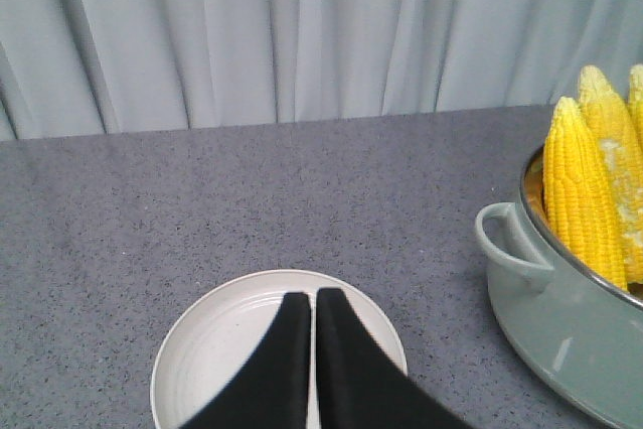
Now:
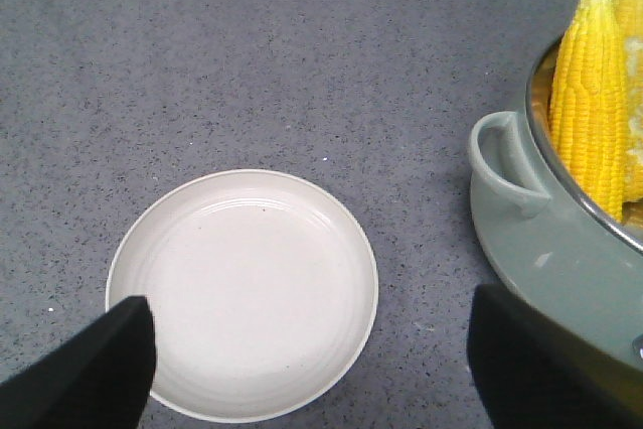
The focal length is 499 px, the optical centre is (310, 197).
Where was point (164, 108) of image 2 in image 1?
[207, 225]
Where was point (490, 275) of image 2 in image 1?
[517, 364]
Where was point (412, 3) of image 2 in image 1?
[420, 137]
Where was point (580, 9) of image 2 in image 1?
[554, 119]
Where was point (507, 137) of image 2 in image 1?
[509, 223]
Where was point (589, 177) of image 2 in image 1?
[588, 255]
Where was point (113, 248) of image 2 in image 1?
[157, 344]
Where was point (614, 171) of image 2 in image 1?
[611, 249]
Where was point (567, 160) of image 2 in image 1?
[566, 241]
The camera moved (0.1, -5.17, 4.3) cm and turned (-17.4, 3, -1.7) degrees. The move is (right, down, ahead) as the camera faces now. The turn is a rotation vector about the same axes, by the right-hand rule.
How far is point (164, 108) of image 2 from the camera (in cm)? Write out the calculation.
In image 1: (207, 225)
Lens distortion: small
With the camera's turn undone = (207, 225) rotated by (17.4, -3, 1.7) degrees = (177, 67)
Shift in y = 67 - 108 = -41 px
Pixels from centre = 67 - 197 = -130 px
Depth = (focal length * move down - pixels from centre * move ahead) / shift = (499 * (-5.17) - (-130) * 4.3) / (-41) = (-2579.83 - (-559)) / (-41) = -2020.83 / (-41) = 49.3 cm
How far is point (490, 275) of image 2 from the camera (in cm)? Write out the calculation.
In image 1: (517, 364)
Lens distortion: small
With the camera's turn undone = (517, 364) rotated by (17.4, -3, 1.7) degrees = (474, 210)
Shift in y = 210 - 275 = -65 px
Pixels from centre = 210 - 197 = 13 px
Depth = (focal length * move down - pixels from centre * move ahead) / shift = (499 * (-5.17) - 13 * 4.3) / (-65) = (-2579.83 - 55.9) / (-65) = -2635.73 / (-65) = 40.5 cm
